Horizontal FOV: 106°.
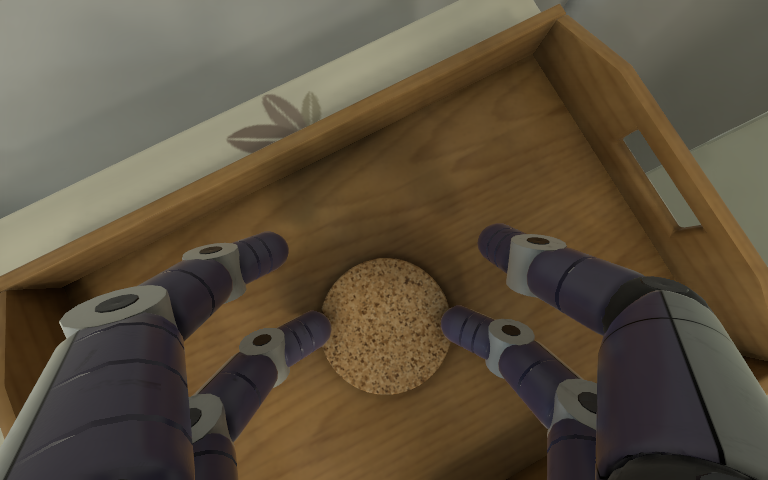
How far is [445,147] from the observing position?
247 mm

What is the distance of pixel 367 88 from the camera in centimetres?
26.2

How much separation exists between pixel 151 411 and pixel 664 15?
0.91m

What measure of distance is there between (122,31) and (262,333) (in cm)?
39.9

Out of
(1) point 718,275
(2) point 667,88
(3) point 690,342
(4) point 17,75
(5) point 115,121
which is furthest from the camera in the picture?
(2) point 667,88

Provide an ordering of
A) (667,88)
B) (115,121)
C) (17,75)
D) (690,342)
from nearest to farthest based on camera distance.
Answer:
(690,342) → (17,75) → (115,121) → (667,88)

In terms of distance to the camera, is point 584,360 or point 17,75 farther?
point 17,75

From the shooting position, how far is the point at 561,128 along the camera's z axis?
0.25 m

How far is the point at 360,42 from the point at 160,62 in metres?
0.31

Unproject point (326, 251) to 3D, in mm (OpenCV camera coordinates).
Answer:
(-47, 9, 236)

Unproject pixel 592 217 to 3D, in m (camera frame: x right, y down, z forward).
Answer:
(0.173, -0.019, 0.240)

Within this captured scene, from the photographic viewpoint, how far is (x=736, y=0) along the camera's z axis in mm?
474

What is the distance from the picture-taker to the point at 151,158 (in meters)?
0.25

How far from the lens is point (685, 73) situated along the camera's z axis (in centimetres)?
57.7

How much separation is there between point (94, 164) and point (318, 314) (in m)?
0.55

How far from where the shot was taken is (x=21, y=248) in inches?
9.60

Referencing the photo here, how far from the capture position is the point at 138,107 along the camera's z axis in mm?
424

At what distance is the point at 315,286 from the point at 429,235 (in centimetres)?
10.1

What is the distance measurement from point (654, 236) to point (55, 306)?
470mm

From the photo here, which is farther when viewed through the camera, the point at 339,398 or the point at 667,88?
the point at 667,88

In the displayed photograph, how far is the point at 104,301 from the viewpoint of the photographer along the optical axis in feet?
0.33

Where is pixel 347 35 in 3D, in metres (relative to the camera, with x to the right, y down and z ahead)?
(-0.062, -0.345, 0.488)

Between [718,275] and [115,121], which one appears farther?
[115,121]
